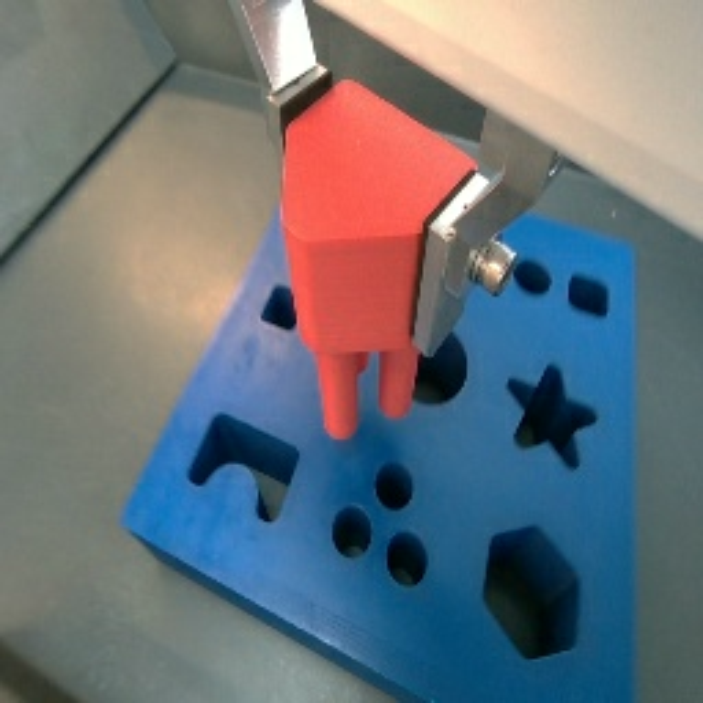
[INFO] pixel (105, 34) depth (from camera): 43 centimeters
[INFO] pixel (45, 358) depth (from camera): 31 centimeters
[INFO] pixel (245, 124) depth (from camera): 42 centimeters
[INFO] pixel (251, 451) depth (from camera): 24 centimeters
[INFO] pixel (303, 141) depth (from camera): 12 centimeters
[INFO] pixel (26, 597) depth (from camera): 24 centimeters
